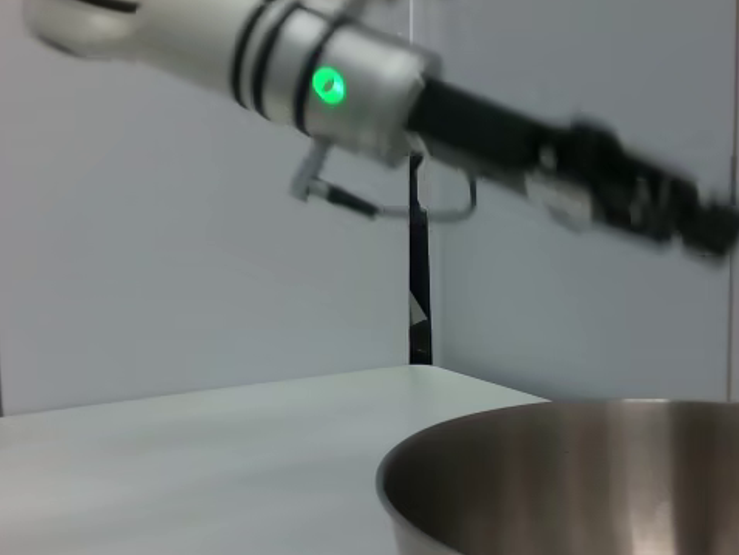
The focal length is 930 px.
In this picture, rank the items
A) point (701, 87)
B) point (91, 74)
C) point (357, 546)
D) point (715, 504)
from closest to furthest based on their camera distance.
point (715, 504)
point (357, 546)
point (701, 87)
point (91, 74)

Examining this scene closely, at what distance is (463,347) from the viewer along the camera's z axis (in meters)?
1.011

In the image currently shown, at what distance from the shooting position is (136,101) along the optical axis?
2.838 feet

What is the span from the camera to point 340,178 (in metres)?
0.993

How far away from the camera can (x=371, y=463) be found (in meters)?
0.677

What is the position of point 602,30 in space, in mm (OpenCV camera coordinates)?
(188, -200, 776)

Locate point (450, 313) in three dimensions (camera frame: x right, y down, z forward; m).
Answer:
(0.089, 0.039, 1.029)

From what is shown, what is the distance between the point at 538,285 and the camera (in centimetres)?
88.0

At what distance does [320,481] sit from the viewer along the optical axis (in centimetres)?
63.0

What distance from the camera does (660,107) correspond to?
721 mm

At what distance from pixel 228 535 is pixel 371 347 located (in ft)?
1.696

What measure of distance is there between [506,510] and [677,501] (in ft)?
0.246

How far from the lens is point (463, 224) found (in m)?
0.989

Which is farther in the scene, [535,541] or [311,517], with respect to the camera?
[311,517]

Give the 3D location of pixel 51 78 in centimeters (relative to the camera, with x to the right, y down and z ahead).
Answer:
(-27.8, -17.4, 82.2)

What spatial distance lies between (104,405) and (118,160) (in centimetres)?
22.8

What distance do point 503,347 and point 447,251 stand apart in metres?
0.136

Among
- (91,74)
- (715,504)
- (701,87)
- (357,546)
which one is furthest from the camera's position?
(91,74)

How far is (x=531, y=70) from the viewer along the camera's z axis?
866 mm

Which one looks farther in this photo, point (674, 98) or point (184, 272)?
point (184, 272)

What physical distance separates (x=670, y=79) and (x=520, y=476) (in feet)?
1.335

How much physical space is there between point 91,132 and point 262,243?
7.86 inches

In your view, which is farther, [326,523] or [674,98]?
[674,98]
